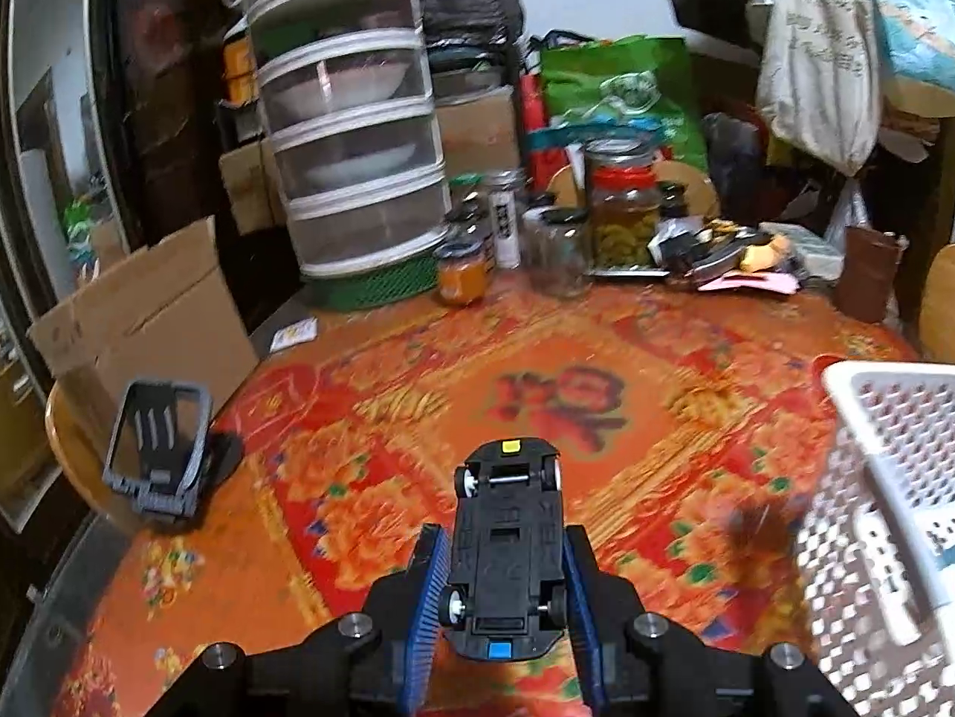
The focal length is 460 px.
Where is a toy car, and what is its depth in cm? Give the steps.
Location: (508, 547)
Opposite edges: (451, 549), (563, 549)
Size in the image = 563 - 451 = 112 px
Physical size ≈ 2.8 cm
Depth = focal length × physical size / size in the image = 460 × 2.8 / 112 = 11.5 cm
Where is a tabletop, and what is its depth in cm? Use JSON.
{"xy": [367, 487], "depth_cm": 34.5}
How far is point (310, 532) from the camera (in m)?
0.311
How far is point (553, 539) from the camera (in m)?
0.108
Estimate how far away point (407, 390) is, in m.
0.443
